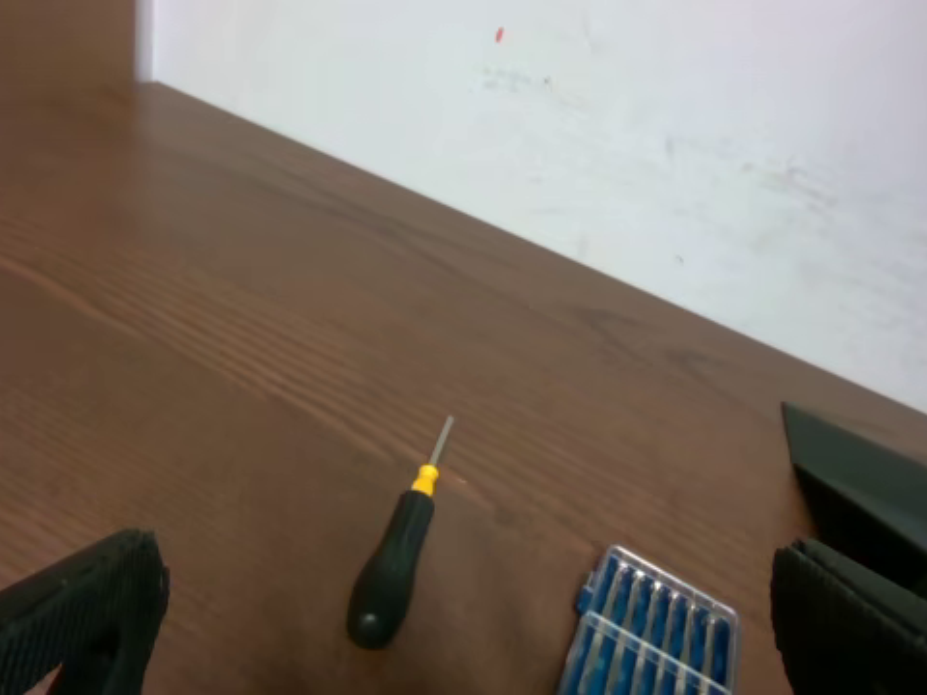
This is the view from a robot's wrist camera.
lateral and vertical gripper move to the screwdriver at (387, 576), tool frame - left: 35 mm, down: 126 mm
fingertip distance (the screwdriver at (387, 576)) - 178 mm
